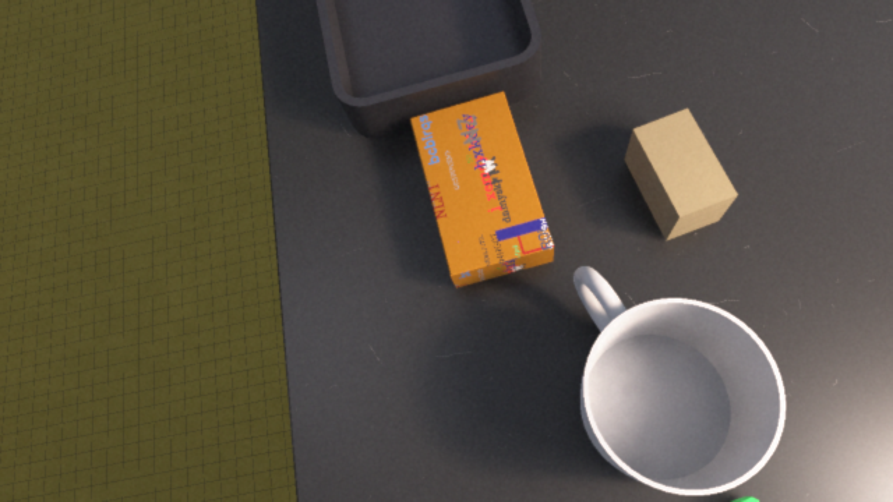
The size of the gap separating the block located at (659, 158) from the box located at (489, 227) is 2.6in.
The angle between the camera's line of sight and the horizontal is 70 deg.
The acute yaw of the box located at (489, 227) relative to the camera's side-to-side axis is 76 deg.
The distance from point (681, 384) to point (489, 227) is 5.9in.
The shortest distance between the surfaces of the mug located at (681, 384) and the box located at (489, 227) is 0.9in.
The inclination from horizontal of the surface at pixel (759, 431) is 88 deg.
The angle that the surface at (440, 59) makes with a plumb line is 90 deg.
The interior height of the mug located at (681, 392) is 2.8in.
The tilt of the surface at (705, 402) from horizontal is 0 deg.
